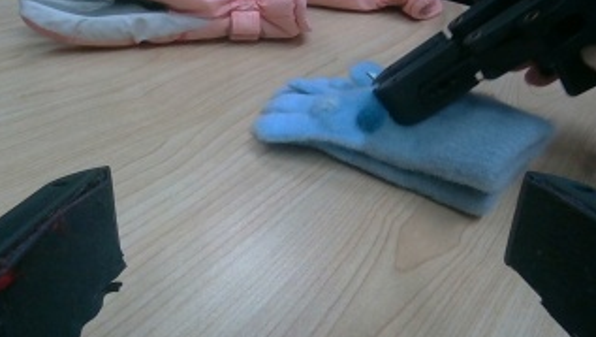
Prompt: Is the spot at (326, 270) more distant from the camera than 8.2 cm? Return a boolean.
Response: true

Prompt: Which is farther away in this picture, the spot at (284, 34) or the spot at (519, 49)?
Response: the spot at (284, 34)

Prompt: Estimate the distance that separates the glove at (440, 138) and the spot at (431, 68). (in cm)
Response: 3.1 cm

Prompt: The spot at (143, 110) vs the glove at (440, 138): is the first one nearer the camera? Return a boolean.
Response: false

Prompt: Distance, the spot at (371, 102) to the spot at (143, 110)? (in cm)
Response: 12.9 cm

